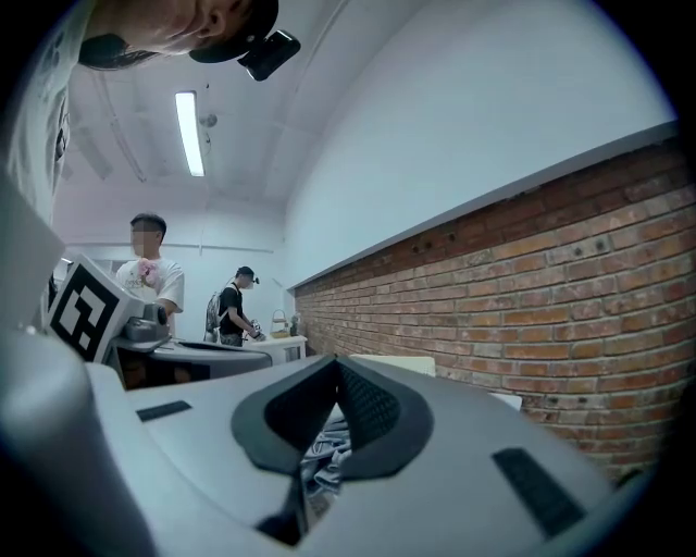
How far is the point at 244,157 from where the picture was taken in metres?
1.772

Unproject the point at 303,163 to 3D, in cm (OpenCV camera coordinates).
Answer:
(-53.2, -162.2, 200.8)

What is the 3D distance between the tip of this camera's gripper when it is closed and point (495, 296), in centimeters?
65.6

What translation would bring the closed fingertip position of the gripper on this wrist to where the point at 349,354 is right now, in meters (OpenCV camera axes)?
(0.068, 0.545, 1.137)

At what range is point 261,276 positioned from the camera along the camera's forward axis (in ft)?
8.543

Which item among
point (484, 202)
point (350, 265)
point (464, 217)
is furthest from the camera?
point (350, 265)

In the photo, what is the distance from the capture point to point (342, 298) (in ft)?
4.517

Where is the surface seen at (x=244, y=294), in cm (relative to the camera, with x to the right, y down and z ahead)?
(-157.6, 24.4, 242.7)

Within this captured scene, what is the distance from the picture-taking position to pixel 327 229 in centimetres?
130.9

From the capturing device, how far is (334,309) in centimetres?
148.8

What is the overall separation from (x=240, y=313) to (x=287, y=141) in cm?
213.6

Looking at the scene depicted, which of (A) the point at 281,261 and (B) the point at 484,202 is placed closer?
(B) the point at 484,202

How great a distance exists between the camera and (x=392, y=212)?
2.364 feet

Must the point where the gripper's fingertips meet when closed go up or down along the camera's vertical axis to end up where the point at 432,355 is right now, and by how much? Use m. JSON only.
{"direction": "down", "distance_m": 0.296}

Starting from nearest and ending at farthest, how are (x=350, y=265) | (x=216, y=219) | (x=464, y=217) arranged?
1. (x=464, y=217)
2. (x=350, y=265)
3. (x=216, y=219)

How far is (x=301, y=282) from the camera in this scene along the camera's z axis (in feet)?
6.426

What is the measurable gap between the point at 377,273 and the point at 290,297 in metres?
2.040

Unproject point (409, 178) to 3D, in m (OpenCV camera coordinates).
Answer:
(0.293, -0.435, 0.622)

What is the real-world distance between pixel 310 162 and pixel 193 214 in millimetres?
2161

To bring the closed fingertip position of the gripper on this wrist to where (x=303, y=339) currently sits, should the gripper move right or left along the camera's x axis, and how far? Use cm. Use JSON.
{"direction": "left", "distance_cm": 42.4}

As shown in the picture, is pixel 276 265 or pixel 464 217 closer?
pixel 464 217

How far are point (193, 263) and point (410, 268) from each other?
2988 mm

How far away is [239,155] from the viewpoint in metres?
1.716

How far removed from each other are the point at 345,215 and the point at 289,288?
1.801 meters

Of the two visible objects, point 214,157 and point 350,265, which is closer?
point 350,265

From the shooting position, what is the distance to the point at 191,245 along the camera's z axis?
6.809 feet

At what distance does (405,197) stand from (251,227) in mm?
2727
